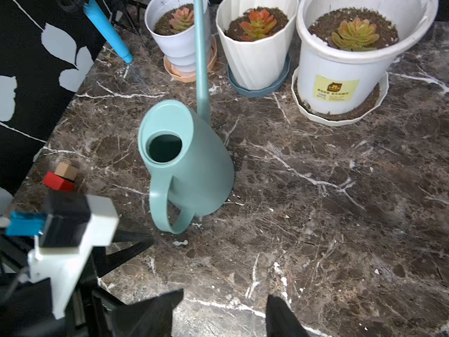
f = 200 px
Estimate the distance from the fingertips to the teal watering can at pixel (x=182, y=151). Give it in cm. Number only.
18.2

